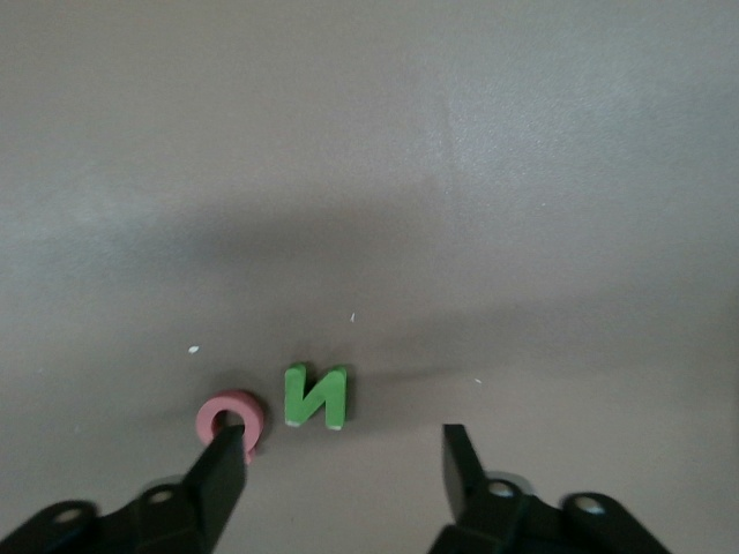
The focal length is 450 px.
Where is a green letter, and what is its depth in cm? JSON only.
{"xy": [329, 391], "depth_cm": 21.8}
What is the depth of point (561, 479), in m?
0.23
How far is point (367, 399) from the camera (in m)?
0.23
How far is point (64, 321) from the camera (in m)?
0.23
